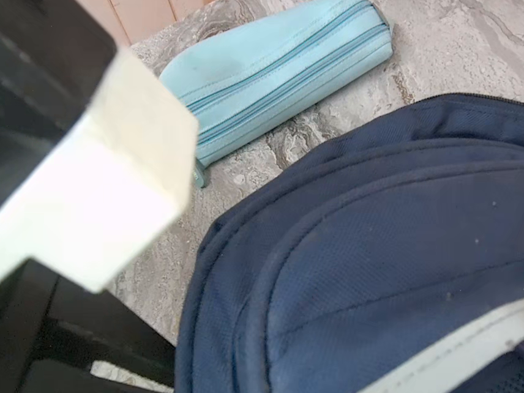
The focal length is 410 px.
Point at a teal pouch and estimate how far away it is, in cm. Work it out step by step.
Pixel: (275, 64)
Opposite edges: (239, 27), (298, 113)
Apparent span = √((298 - 239)² + (113 - 27)²) = 104 px
True span ≈ 8.9 cm
Depth = focal length × true span / apparent span = 410 × 8.9 / 104 = 35.1 cm
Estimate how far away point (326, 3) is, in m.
0.367
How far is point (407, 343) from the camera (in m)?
0.104
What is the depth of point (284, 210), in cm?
14.3
